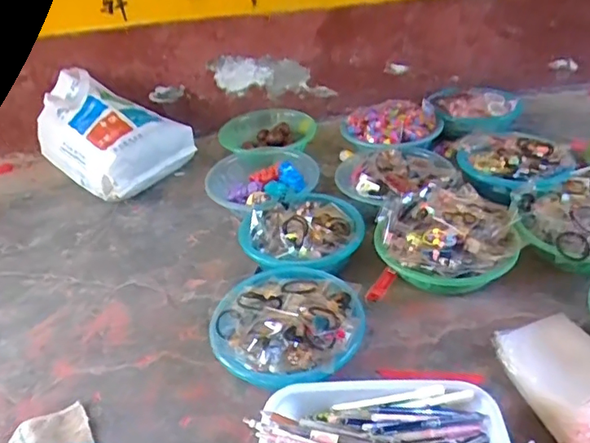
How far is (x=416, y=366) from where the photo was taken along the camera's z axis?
831mm

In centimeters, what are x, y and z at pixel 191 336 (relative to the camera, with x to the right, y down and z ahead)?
(-17.1, 19.1, 90.2)

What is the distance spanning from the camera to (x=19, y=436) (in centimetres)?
76.2

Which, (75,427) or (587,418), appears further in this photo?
(75,427)

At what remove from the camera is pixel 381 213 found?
1.005 meters

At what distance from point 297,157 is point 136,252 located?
43.1cm

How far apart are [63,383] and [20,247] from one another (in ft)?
1.445

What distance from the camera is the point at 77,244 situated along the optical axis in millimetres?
1163

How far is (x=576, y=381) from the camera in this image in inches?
28.65

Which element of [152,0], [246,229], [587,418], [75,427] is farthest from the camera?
[152,0]

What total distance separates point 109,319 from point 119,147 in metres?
0.468

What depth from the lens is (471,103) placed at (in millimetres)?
1428

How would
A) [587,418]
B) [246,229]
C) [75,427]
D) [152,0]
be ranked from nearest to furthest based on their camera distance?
1. [587,418]
2. [75,427]
3. [246,229]
4. [152,0]

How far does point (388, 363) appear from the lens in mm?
835

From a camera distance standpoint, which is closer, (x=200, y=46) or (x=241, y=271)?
(x=241, y=271)

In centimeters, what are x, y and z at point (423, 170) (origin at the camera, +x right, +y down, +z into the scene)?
(27.5, -10.9, 116.5)

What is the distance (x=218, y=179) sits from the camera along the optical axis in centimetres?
126.5

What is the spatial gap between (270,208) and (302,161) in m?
0.268

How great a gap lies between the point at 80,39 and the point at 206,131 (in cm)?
40.8

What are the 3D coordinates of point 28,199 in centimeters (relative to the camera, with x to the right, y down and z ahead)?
(-67.3, -5.5, 137.6)

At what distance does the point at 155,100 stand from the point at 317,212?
71.7 cm

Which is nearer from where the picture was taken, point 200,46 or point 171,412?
point 171,412

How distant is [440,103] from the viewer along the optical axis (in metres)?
1.433
